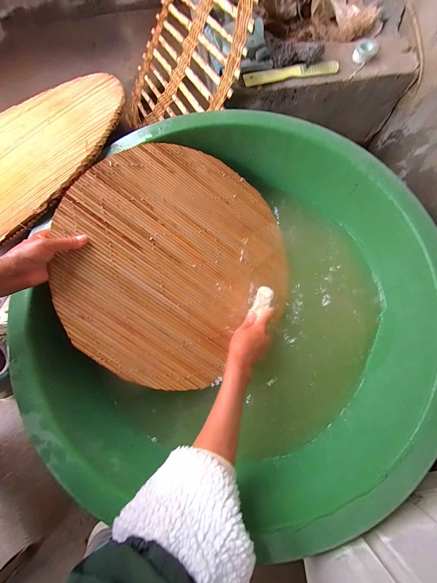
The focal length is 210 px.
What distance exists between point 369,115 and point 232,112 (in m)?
0.398

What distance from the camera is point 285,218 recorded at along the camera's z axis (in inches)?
20.69

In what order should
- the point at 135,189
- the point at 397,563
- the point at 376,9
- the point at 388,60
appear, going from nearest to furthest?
the point at 397,563 → the point at 135,189 → the point at 388,60 → the point at 376,9

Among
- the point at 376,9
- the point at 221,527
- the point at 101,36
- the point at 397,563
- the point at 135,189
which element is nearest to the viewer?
the point at 221,527

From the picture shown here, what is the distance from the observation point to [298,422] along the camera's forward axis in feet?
1.342

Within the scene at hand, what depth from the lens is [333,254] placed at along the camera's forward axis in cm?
49.6

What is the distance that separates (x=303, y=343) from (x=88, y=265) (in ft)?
1.457

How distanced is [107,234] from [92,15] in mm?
1084

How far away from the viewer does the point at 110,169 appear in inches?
15.49

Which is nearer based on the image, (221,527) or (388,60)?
(221,527)

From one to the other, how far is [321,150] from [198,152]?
263mm

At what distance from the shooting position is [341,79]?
0.471 metres

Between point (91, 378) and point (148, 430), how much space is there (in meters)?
0.153

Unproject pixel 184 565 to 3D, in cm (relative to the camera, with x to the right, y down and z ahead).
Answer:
(-2.9, 23.4, 18.0)

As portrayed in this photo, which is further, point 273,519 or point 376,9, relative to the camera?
point 376,9

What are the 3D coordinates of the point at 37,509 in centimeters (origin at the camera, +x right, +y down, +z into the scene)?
(-37.9, 45.7, 44.2)

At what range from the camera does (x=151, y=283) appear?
40.8cm

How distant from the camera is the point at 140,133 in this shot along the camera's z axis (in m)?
0.444

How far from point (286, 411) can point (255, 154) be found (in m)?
0.568

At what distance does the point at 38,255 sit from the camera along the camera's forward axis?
320 millimetres

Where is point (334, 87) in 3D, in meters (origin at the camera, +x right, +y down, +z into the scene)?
(0.265, -0.465, 0.480)

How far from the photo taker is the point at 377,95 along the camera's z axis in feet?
1.689

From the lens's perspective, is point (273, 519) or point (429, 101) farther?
point (429, 101)
